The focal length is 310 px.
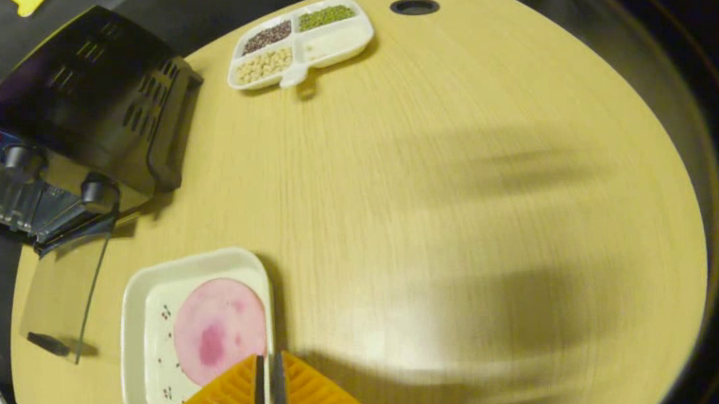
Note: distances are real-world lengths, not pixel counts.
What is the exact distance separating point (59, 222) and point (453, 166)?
41.6 centimetres

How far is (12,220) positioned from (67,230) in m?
0.155

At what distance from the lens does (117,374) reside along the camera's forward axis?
0.169m

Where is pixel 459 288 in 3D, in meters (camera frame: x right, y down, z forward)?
(0.052, 0.045, 0.141)

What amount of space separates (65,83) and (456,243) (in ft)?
0.998

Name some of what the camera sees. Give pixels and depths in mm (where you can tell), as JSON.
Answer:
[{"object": "plate", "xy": [148, 337], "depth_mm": 170}, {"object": "compartment dish", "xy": [301, 44], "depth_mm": 261}, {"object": "open glass door", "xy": [59, 290]}, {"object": "pink round slice", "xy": [220, 329], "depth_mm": 154}, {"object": "oven", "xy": [74, 149], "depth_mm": 145}]

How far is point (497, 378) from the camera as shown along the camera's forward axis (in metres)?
0.112

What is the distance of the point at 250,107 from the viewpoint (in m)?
0.262

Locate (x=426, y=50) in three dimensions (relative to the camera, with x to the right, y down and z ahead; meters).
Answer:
(0.068, -0.145, 0.227)

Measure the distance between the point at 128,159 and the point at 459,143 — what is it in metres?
0.246

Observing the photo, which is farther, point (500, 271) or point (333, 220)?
point (333, 220)

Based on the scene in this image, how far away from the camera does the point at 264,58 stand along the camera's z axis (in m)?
0.270

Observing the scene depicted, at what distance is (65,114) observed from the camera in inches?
5.46

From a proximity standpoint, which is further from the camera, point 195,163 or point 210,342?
point 195,163

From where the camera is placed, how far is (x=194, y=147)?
26.5cm

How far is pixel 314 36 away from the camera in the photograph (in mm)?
263

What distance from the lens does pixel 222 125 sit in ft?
0.868
